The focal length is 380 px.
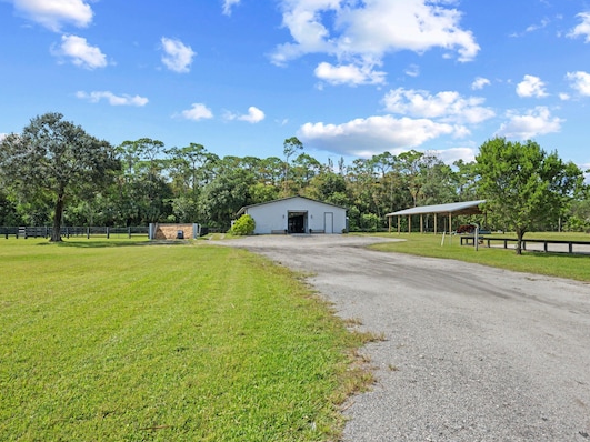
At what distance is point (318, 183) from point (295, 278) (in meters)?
44.6

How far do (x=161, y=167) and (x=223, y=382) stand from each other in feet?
191

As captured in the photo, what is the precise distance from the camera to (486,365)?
3.78 metres

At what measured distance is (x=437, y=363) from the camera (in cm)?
385

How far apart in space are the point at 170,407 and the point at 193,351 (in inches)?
45.3

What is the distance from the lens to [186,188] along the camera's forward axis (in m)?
60.0

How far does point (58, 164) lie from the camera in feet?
84.0

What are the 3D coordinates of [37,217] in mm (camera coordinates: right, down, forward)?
(-31228, -475, 46598)

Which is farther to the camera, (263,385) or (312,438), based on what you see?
(263,385)

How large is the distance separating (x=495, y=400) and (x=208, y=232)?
39800 millimetres

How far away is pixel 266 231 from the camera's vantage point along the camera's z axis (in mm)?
36923

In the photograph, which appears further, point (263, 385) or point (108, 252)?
point (108, 252)

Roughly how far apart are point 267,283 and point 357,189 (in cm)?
4845

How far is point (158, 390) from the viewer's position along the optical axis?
3.17m

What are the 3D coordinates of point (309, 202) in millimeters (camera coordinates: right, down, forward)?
(1466, -1864, 38690)

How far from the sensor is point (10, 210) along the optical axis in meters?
48.5

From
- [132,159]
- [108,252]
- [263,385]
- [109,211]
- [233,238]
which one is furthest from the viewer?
[132,159]

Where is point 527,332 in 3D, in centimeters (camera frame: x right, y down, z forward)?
(302, 145, 493)

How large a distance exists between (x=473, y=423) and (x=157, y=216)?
49.9 metres

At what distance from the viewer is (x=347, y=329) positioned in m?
5.02

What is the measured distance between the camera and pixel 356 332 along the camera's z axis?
16.0ft

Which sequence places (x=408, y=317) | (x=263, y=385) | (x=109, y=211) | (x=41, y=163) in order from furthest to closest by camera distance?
(x=109, y=211)
(x=41, y=163)
(x=408, y=317)
(x=263, y=385)

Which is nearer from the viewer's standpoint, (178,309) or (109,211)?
(178,309)
